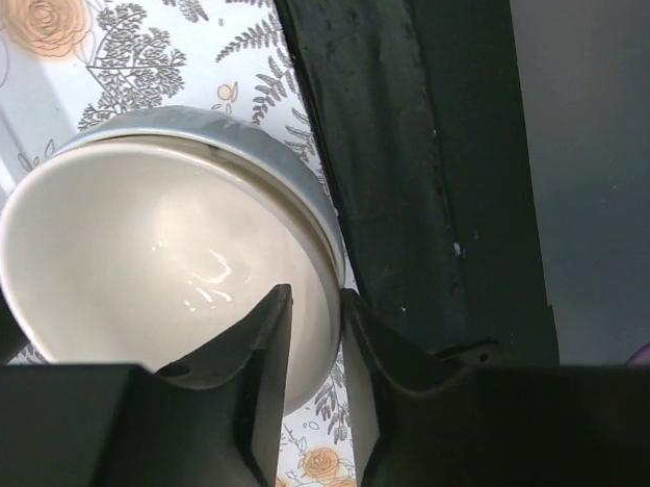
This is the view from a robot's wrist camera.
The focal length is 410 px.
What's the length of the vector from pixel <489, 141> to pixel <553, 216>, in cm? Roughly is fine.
roughly 7cm

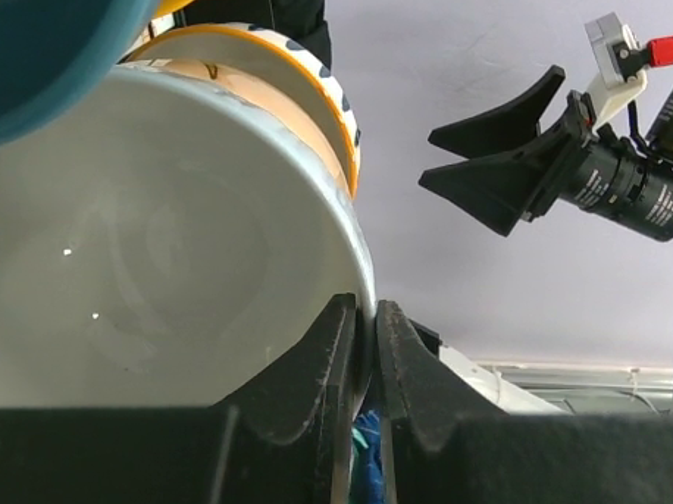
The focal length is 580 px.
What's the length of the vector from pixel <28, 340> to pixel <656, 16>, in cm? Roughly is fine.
roughly 67cm

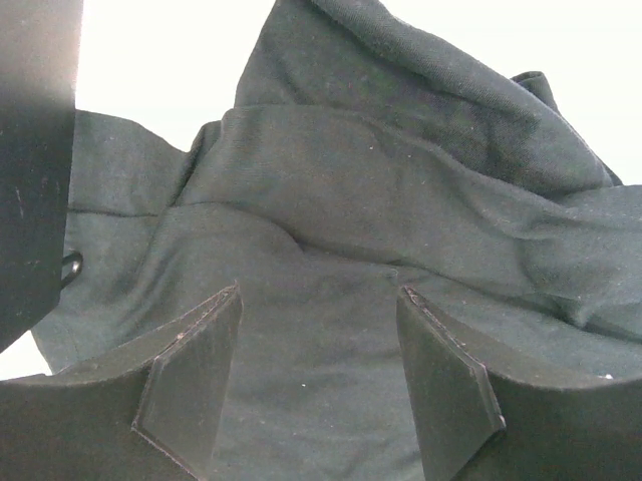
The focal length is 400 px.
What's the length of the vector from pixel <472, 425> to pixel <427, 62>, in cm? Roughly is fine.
roughly 12cm

